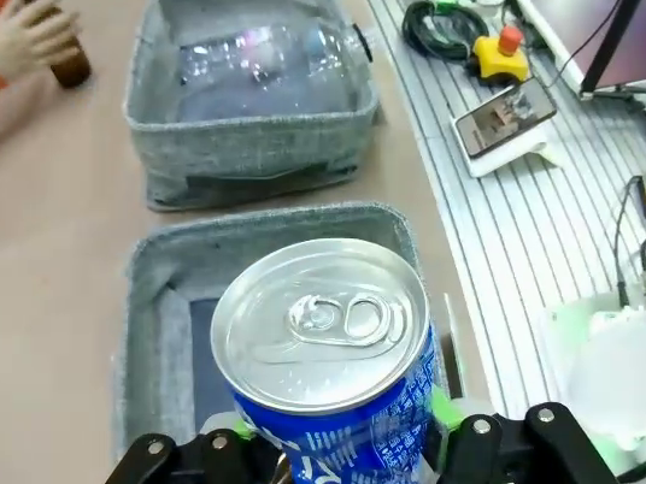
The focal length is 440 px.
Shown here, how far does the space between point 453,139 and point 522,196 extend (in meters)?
0.137

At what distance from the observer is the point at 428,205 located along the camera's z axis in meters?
0.426

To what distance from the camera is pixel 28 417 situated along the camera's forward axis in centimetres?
32.7

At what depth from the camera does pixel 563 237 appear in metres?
0.553

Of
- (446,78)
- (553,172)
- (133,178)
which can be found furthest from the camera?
(446,78)

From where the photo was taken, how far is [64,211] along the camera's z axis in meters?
0.428

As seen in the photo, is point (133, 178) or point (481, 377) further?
point (133, 178)

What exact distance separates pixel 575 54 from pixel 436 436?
0.785 m

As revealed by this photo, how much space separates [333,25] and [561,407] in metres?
0.468

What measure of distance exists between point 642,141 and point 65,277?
90.9 cm

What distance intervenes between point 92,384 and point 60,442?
6.6cm

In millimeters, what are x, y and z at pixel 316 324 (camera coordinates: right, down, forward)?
(-2, 20, 103)

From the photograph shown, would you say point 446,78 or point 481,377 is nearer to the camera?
point 481,377

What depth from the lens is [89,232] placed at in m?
0.415

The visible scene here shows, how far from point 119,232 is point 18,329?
15.2cm

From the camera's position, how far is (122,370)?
274 millimetres

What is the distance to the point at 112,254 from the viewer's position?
0.403 metres

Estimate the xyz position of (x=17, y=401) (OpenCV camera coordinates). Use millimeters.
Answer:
(-301, 152, 334)

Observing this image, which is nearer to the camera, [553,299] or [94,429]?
[94,429]

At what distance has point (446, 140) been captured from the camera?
0.635m

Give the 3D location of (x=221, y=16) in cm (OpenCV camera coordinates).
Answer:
(-13.3, -29.9, 51.3)

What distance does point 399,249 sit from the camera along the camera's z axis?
0.333 metres

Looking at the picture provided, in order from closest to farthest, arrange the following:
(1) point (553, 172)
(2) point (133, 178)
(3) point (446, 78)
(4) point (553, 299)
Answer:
(2) point (133, 178), (4) point (553, 299), (1) point (553, 172), (3) point (446, 78)
